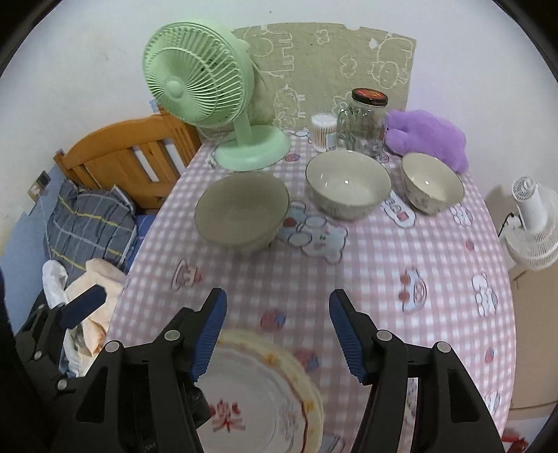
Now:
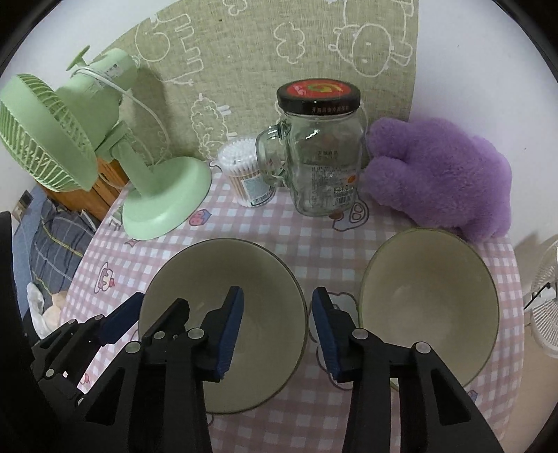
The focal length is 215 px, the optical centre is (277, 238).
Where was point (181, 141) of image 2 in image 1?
[261, 114]
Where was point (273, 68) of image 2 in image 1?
[336, 78]
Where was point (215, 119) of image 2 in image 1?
[293, 102]
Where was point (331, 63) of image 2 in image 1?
[367, 80]
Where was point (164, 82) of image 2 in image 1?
[261, 71]
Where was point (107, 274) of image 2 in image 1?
hidden
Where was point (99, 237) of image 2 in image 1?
[192, 175]
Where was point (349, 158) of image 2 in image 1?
[382, 126]
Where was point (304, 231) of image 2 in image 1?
hidden
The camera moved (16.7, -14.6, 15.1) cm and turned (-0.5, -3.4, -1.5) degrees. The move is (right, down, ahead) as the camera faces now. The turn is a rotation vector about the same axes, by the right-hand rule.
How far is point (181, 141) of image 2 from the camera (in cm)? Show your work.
In image 1: (261, 114)
Lens distortion: too large to triangulate
Depth ~ 33.1 cm
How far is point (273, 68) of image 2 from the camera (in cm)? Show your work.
In image 1: (336, 78)
Lens distortion: too large to triangulate
Depth ~ 20.1 cm
